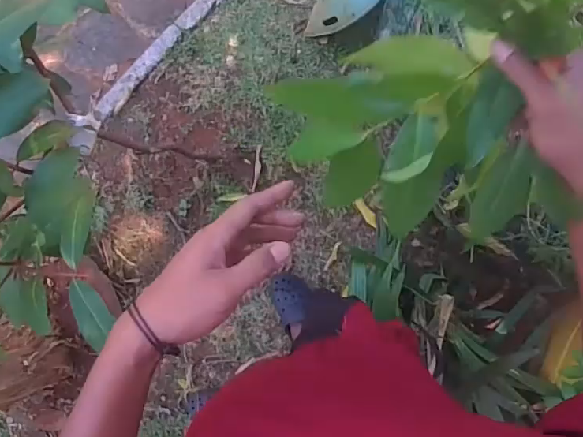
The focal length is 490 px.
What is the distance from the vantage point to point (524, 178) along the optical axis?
0.400 meters

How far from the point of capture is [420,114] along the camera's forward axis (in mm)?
456

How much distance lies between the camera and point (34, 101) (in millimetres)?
394

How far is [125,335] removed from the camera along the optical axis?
0.336m

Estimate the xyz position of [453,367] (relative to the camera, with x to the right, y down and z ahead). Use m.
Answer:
(0.490, 0.461, 1.374)

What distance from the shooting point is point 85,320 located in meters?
0.513

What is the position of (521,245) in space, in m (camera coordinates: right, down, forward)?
(0.627, 0.084, 1.224)

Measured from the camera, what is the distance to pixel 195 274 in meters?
0.348

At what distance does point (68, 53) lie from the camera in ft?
5.390

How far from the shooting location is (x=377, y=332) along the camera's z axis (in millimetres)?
604

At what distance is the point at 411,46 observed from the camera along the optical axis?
480mm
